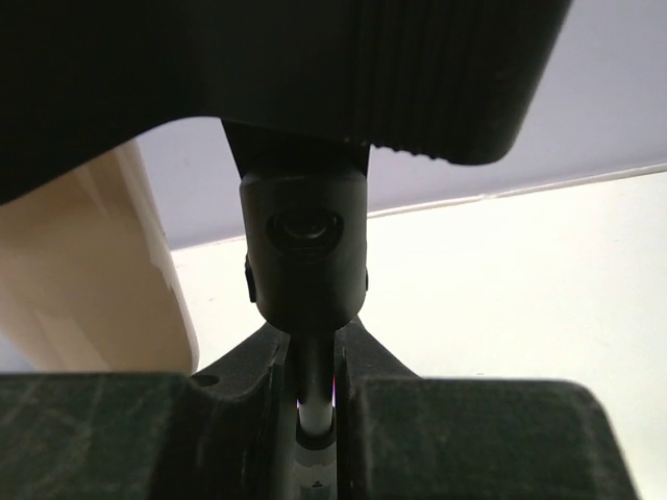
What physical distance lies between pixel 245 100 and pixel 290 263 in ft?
0.104

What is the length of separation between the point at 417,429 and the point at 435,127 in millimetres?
32

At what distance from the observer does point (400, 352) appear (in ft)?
1.433

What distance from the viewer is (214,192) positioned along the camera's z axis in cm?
56.5

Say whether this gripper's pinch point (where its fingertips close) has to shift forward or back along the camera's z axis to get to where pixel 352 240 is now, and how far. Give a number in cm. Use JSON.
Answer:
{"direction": "back", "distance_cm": 7.6}

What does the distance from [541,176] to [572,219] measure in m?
0.101

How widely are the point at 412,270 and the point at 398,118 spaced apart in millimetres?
490

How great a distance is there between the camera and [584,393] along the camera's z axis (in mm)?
33

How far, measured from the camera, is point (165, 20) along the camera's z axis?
0.044 metres

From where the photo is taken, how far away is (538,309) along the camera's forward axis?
46.0 centimetres

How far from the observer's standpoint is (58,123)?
0.045m

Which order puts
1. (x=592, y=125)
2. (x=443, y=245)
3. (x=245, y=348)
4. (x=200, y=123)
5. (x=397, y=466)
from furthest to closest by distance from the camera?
(x=592, y=125) > (x=443, y=245) > (x=200, y=123) > (x=245, y=348) > (x=397, y=466)

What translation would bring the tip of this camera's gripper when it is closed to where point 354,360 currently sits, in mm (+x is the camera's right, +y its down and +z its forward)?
(10, 4, -62)

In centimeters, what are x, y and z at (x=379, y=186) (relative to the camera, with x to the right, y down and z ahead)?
(6.5, -10.1, 60.5)

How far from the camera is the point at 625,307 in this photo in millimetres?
449

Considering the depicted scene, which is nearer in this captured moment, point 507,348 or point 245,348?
point 245,348

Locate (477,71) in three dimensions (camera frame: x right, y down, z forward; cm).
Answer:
(1.4, -1.9, 4.1)

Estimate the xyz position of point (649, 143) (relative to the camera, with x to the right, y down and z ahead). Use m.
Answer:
(0.490, -0.175, 0.631)

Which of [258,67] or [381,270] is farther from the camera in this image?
[381,270]

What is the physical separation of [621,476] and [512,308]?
0.474 m

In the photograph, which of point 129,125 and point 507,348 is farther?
point 507,348

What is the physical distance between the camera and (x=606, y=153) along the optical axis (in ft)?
2.070

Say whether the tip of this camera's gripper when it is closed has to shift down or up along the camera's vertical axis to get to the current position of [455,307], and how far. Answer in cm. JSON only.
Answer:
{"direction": "down", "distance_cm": 4.3}

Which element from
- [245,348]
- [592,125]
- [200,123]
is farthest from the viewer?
[592,125]

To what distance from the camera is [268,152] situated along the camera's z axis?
0.067 meters

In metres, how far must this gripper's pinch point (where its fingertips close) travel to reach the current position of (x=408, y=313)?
0.343

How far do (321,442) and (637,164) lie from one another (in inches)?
29.75
